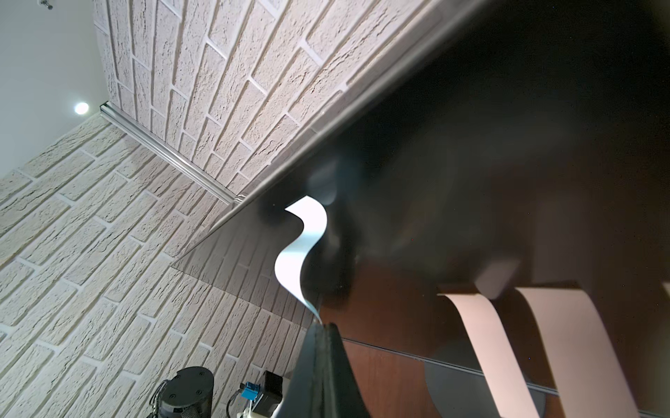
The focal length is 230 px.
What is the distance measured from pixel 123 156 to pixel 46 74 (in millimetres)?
257

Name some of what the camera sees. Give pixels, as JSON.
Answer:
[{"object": "blue sticky note", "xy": [300, 253]}]

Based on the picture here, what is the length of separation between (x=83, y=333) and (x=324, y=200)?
83.6 centimetres

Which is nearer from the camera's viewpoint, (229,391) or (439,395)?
(439,395)

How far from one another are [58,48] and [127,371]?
729mm

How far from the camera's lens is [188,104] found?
59.2cm

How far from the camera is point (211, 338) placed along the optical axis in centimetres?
73.5

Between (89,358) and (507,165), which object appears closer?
(507,165)

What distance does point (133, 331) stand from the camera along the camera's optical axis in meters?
0.638

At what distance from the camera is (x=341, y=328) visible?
1.127ft

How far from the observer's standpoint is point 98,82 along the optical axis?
0.651 m

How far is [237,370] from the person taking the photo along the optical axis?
74.9 centimetres

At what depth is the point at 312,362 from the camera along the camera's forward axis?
0.238 ft

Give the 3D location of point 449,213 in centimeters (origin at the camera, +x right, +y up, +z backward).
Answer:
(4.0, -0.2, -7.5)

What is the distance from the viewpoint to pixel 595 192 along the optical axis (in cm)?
5.5

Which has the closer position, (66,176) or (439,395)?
(439,395)

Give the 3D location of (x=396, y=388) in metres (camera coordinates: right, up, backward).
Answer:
(0.162, -0.384, -0.526)
